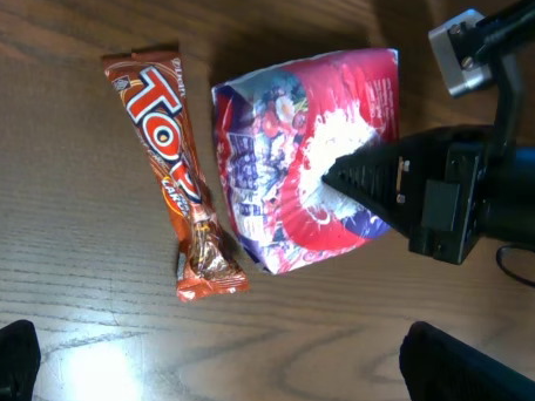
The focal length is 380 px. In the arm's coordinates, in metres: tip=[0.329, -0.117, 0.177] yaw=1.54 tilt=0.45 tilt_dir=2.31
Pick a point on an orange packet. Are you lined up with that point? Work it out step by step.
Orange packet: at (143, 74)
Spot straight below the gripper: (132, 217)
Offset right in the picture ≈ 0.006 m
Offset up in the picture ≈ 0.093 m
Picture right, in the arm's axes = (cos(yaw), sin(yaw)) = (cos(1.54), sin(1.54)) = (0.031, 1.000)
Picture up, in the arm's axes = (-sin(yaw), cos(yaw)) = (-1.000, 0.031)
Move = offset right * picture right + offset up * picture up = 0.006 * (0.031, 1.000) + 0.093 * (-1.000, 0.031) = (-0.093, 0.009) m
Goal = tip + move = (0.329, -0.117) + (-0.093, 0.009) = (0.236, -0.108) m
Distance to move = sqrt((-0.093)^2 + 0.009^2) = 0.093 m
Lined up (within 0.02 m)? 0.093 >= 0.02, so no
